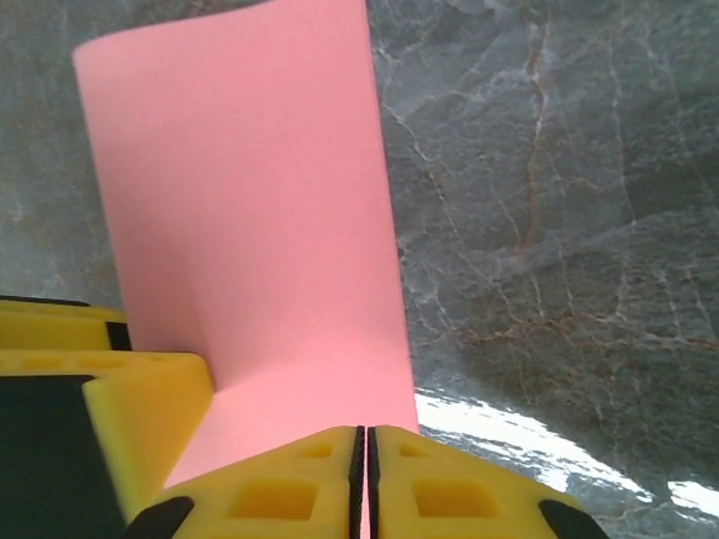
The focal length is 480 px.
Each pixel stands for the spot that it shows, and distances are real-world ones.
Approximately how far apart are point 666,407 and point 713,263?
0.027 m

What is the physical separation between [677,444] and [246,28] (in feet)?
0.434

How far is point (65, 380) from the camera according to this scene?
98mm

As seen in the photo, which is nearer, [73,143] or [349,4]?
[349,4]

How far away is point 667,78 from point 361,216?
0.211 ft

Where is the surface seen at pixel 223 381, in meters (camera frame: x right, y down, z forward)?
(-0.040, 0.033, 0.142)

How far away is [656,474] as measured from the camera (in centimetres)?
8.9

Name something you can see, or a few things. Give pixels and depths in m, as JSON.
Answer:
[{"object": "paper", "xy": [249, 195], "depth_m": 0.127}]

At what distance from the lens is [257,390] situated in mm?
138

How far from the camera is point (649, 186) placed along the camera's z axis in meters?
0.081

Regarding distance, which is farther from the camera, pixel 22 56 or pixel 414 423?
pixel 22 56

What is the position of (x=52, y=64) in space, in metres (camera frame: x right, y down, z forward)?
(-0.112, -0.075, 0.175)

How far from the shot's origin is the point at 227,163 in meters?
0.129

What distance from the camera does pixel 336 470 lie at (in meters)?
0.071

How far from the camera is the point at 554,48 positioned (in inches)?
3.34

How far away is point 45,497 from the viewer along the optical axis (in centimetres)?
9.6

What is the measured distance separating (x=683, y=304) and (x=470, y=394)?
0.046 metres

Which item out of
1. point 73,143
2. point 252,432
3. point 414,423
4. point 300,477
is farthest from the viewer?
point 73,143
